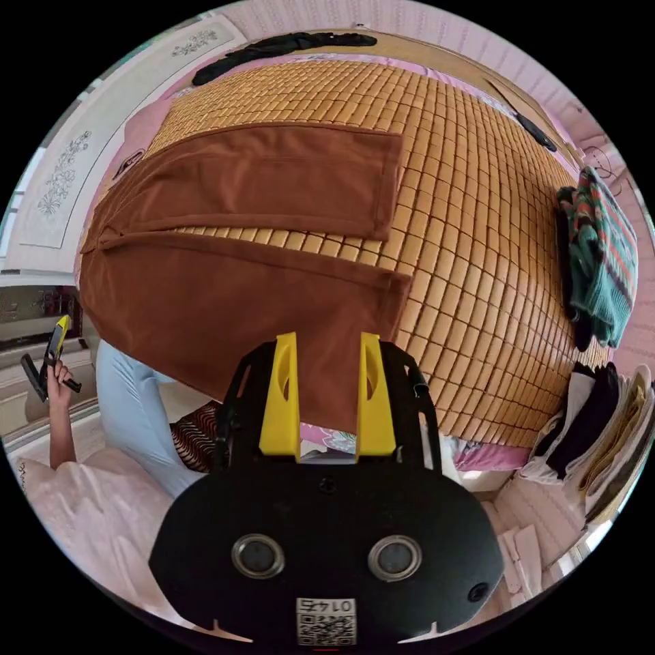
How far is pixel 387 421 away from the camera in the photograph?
6.6 centimetres

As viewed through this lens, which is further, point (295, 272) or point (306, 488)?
point (295, 272)

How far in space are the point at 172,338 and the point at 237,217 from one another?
0.590 feet

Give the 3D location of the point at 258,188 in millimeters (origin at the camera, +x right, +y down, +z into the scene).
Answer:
(-80, -172, 183)

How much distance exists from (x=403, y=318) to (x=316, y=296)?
8.9 centimetres

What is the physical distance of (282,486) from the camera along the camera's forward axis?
43 mm

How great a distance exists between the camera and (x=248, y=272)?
0.192 m

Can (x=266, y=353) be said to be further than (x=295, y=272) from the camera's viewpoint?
No

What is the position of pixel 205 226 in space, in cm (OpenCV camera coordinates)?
(-15.5, -13.7, 19.7)

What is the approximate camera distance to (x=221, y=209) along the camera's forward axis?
190 millimetres

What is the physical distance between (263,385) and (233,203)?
0.228 m

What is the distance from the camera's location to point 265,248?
188mm

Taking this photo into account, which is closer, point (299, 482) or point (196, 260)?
point (299, 482)

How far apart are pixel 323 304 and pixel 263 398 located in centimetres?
12.6

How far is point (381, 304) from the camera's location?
7.16 inches

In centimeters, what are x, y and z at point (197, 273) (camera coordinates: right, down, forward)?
(-15.9, -7.3, 20.0)

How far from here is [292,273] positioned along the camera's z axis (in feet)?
0.615

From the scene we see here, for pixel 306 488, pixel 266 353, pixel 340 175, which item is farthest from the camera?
pixel 340 175

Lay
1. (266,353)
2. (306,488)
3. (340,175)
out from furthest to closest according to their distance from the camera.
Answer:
(340,175)
(266,353)
(306,488)

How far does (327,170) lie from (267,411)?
0.798 ft

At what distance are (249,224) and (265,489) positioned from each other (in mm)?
234

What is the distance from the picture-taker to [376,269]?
17.8cm

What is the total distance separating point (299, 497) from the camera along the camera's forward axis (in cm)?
4.0
